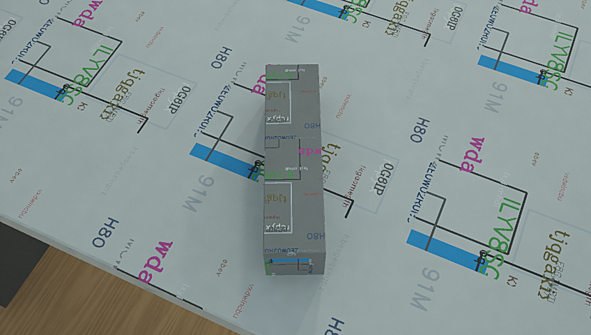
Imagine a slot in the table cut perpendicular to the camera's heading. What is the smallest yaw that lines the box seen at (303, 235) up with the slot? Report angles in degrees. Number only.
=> 89
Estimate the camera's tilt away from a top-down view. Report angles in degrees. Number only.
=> 30
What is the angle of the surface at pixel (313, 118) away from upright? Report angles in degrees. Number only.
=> 90
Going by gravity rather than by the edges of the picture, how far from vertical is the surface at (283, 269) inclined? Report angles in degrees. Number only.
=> 0
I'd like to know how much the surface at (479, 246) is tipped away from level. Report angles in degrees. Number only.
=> 0
